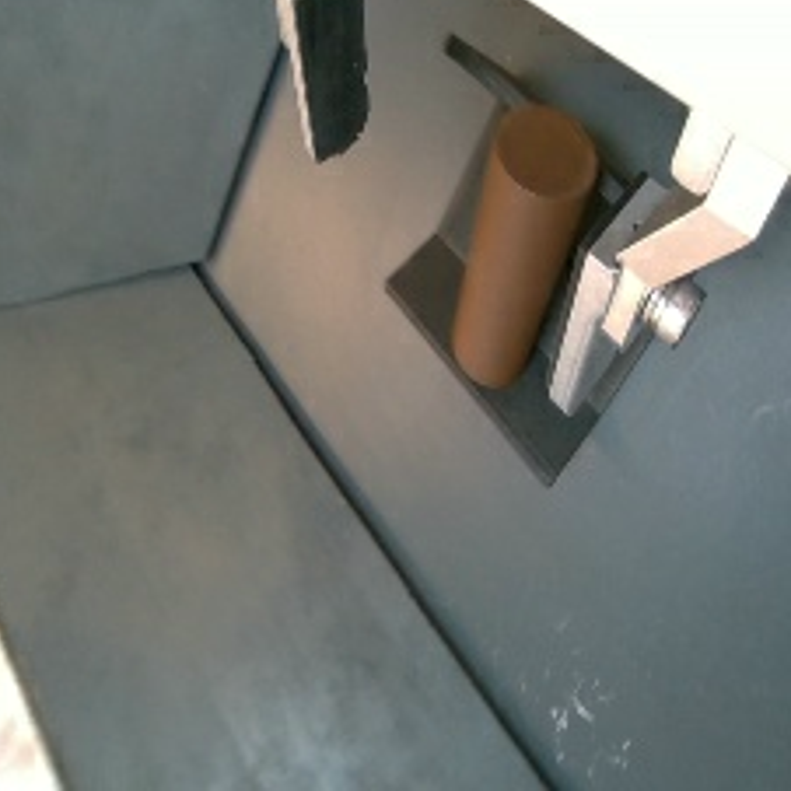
estimated width of the cylinder: 0.038 meters
depth to the cylinder: 0.200 meters
